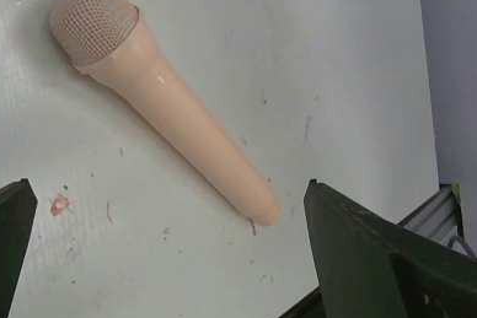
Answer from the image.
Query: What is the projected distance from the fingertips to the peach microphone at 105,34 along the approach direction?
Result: 12.1 centimeters
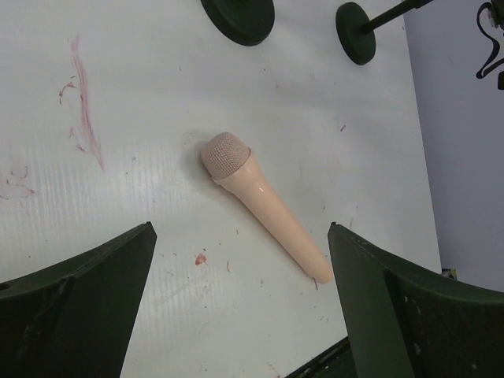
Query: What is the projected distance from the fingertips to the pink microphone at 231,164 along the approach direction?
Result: 12.7 centimeters
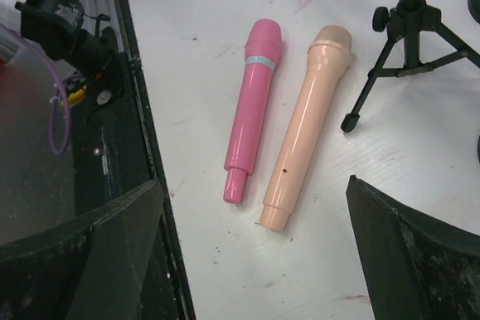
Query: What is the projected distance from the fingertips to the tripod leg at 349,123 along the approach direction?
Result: 15.0 centimeters
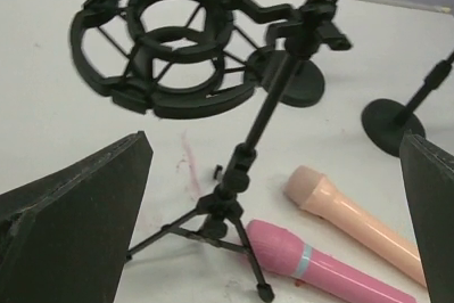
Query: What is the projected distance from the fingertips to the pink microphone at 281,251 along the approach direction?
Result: 8.1 centimeters
